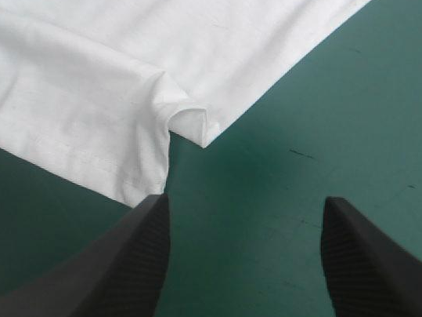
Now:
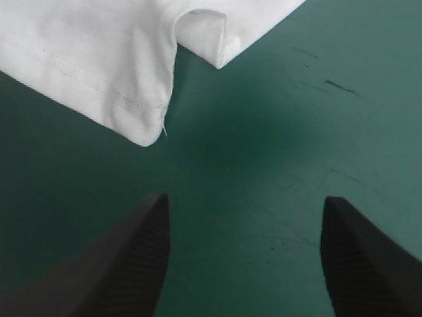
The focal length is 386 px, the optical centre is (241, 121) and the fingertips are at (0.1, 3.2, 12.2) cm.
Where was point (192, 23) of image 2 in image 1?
[181, 117]
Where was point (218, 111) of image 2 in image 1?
[205, 182]
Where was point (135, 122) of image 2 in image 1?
[140, 196]
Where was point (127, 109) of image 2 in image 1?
[134, 186]
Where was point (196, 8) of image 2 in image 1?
[183, 108]
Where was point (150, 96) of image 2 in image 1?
[151, 175]
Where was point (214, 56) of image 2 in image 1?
[199, 139]
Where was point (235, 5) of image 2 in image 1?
[213, 99]
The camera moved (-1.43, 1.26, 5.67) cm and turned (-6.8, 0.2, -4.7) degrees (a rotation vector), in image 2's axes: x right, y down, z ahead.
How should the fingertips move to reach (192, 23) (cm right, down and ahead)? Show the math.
Match in image 1: (181, 117)
Lens distortion: small
Corrected for the turn = (181, 117) rotated by (6.8, -0.2, 4.7) degrees = (181, 66)
Parallax in y = 66 - 23 = 43 px
Pixels from centre = 66 - 121 = -55 px
Depth = (focal length * move down - pixels from centre * move ahead) / parallax = (386 * 1.26 - (-55) * 5.67) / 43 = (486.36 - (-311.85)) / 43 = 798.21 / 43 = 18.6 cm
Right of the camera = (x - centre x) * depth / focal length = (192 - 241) * 18.6 / 386 = -2.4 cm
Down from the camera = (y - centre y) * depth / focal length = (23 - 121) * 18.6 / 386 = -4.7 cm
Offset = (right, down, depth) - fingertips = (-2.4, -4.7, 18.6) - (0.1, 3.2, 12.2) = (-2.5, -7.9, 6.4) cm
Between the fingers? no
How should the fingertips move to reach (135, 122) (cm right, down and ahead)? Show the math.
Match in image 1: (140, 196)
Lens distortion: small
Corrected for the turn = (140, 196) rotated by (6.8, -0.2, 4.7) degrees = (136, 141)
Parallax in y = 141 - 122 = 19 px
Pixels from centre = 141 - 121 = 20 px
Depth = (focal length * move down - pixels from centre * move ahead) / parallax = (386 * 1.26 - 20 * 5.67) / 19 = (486.36 - 113.4) / 19 = 372.96 / 19 = 19.6 cm
Right of the camera = (x - centre x) * depth / focal length = (135 - 241) * 19.6 / 386 = -5.4 cm
Down from the camera = (y - centre y) * depth / focal length = (122 - 121) * 19.6 / 386 = 0.1 cm
Offset = (right, down, depth) - fingertips = (-5.4, 0.1, 19.6) - (0.1, 3.2, 12.2) = (-5.5, -3.1, 7.4) cm
Between the fingers? no
